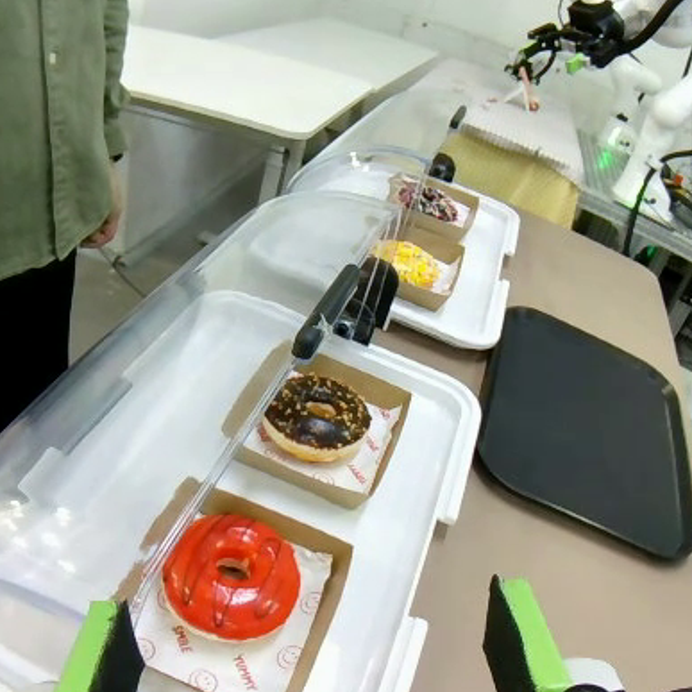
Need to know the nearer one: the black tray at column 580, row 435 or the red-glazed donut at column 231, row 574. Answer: red-glazed donut
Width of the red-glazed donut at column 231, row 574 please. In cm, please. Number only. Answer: 8.8
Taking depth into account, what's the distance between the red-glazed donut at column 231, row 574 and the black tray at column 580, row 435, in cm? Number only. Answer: 42.7
